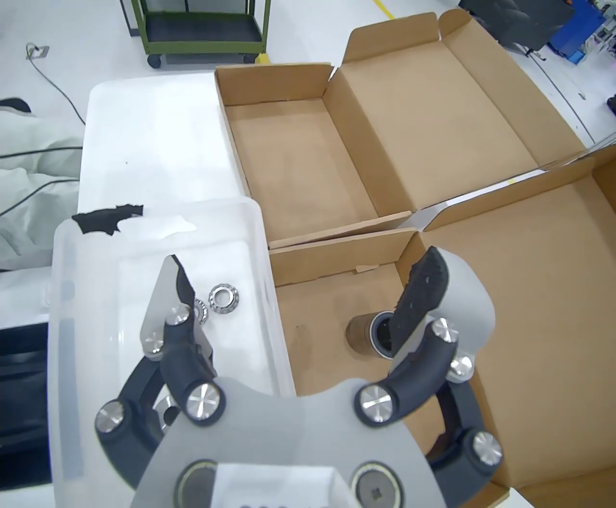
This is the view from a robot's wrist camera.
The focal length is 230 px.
How far would I have to move to get from the spot at pixel [480, 293] to the spot at pixel [522, 404] in a straight line, in centimetres?
Straight line: 26.1 centimeters.
Order the spot at pixel [245, 136] and the spot at pixel [355, 11] by distance to the camera: which is closest?
It's the spot at pixel [245, 136].
Compute the depth of the spot at pixel [522, 404] in camera coordinates. Give it in centimetres.
21.4 centimeters, roughly.
Which is farther out, the spot at pixel [388, 137] or the spot at pixel [480, 293]?
My answer is the spot at pixel [388, 137].
depth of the spot at pixel [500, 39] relative to the spot at pixel [344, 165], how much more
Give it in centimetres.
Estimated 162.2 centimeters.
I'd like to know the distance between the spot at pixel [344, 165] and the spot at pixel [245, 136]. Give it in centimetres.
That's roughly 17.6 centimeters.
